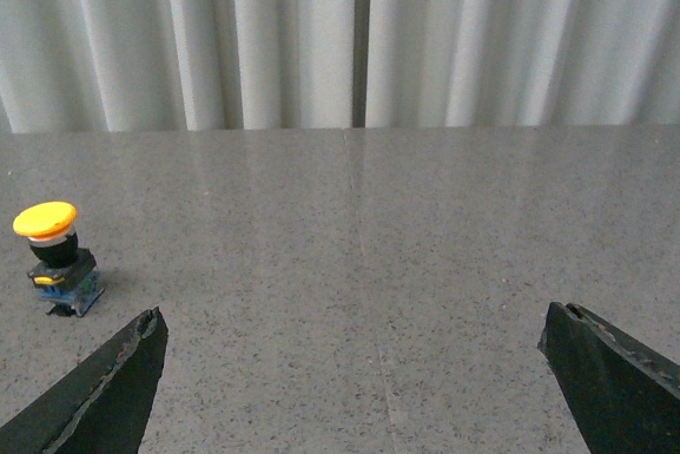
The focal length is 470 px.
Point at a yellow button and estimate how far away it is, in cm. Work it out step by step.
Position in the image: (45, 221)
Opposite edges: (14, 219), (73, 219)
Size in the image = 73 - 14 = 59 px
Physical size ≈ 3.8 cm
Depth = focal length · physical size / size in the image = 470 · 3.8 / 59 = 30.3 cm
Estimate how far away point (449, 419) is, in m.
0.26
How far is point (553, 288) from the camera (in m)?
0.36
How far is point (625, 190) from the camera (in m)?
0.49
